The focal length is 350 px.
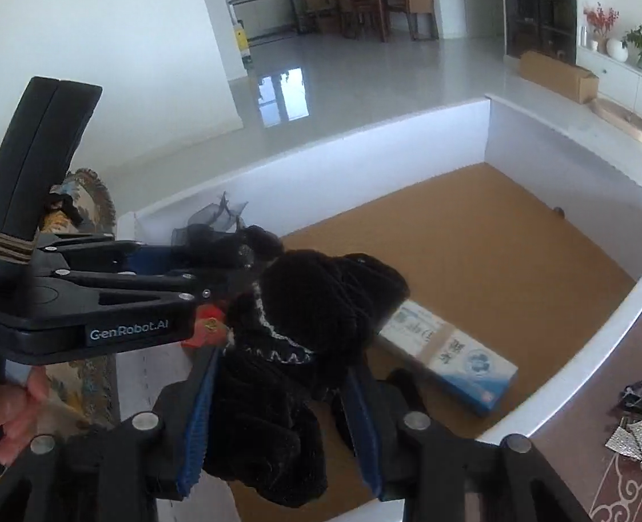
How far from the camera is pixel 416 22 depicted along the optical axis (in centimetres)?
342.9

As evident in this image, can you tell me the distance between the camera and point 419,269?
34.0cm

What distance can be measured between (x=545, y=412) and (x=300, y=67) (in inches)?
137.82

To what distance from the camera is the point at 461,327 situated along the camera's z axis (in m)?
0.287

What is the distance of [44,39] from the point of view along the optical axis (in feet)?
3.678

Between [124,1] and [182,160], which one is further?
[182,160]

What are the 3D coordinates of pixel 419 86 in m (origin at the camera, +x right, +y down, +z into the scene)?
(0.753, -1.272, 2.298)

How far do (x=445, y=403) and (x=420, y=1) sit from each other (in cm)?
436.6

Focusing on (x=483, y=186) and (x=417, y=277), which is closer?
(x=417, y=277)

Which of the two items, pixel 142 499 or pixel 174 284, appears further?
pixel 174 284

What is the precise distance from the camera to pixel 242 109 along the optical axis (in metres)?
2.355

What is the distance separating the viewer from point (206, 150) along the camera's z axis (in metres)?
1.880

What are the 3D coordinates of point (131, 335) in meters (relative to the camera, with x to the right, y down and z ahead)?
(-0.071, 0.028, 0.117)

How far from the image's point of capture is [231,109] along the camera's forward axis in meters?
1.881

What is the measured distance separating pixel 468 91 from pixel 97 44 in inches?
93.38

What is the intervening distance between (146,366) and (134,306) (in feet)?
0.298

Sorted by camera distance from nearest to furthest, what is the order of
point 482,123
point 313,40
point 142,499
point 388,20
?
point 142,499
point 482,123
point 388,20
point 313,40

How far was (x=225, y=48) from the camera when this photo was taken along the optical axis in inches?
107.52

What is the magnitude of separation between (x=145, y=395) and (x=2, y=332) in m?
0.099

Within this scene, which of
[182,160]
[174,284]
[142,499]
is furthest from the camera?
[182,160]

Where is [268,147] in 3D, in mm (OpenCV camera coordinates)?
(-272, -611, 1808)

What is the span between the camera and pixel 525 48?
93.65 inches
